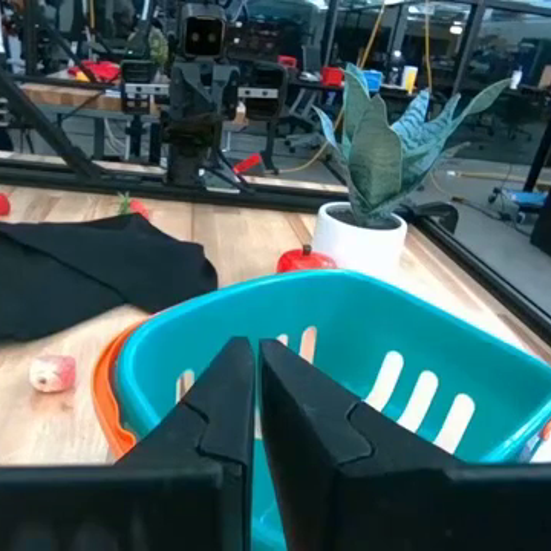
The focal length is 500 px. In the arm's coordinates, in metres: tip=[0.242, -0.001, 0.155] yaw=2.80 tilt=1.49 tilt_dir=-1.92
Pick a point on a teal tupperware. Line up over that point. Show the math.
Teal tupperware: pixel (369, 319)
Where the gripper would land: below the picture
Gap right in the picture ~ 0.110 m
Gap up in the picture ~ 0.221 m
Picture right, in the arm's axes = (cos(yaw), sin(yaw)) = (cos(2.80), sin(2.80)) = (-0.942, 0.335)
Picture up, in the arm's axes = (-sin(yaw), cos(yaw)) = (-0.335, -0.942)
Move = gap right * picture right + gap up * picture up = 0.110 * (-0.942, 0.335) + 0.221 * (-0.335, -0.942) = (-0.178, -0.171) m
Target = tip + move = (0.242, -0.001) + (-0.178, -0.171) = (0.064, -0.172) m
Distance to move = sqrt((-0.178)**2 + (-0.171)**2) = 0.247 m
Lined up before moving (within 0.02 m)? 0.247 >= 0.02, so no
